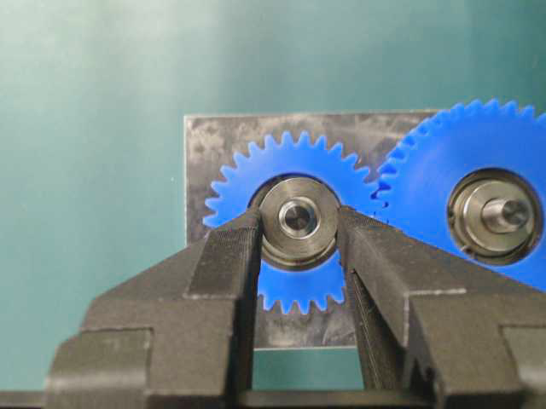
Input: Please report the distance between the lens and the surface at <47, 288>. [cm] Round it. Answer in JSON.
Output: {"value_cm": 25}
Input: What's the length of the vector from the surface at <129, 73> to the surface at <47, 288>? [cm] Round it. Answer in JSON.
Output: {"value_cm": 11}
Input: At what distance from the camera does the surface at <134, 268> appear? [cm] Round it. Answer in JSON.
Output: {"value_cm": 25}
Input: Depth estimate for the surface at <307, 218>, please. [cm] Round it. Answer in JSON.
Output: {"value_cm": 17}
Input: What's the camera depth reading for the surface at <228, 216>? [cm] Round it. Answer in JSON.
Output: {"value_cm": 19}
Input: Which is farther away in this picture, the surface at <49, 36> or the surface at <73, 379>? Answer in JSON.
Output: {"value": "surface at <49, 36>"}
Input: What depth does the camera see the surface at <129, 73> at? [cm] Round it. Answer in JSON.
Output: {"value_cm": 26}
Input: I want to know how far the surface at <134, 268> is from the surface at <49, 36>. [cm] Round it. Answer in JSON.
Output: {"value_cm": 12}
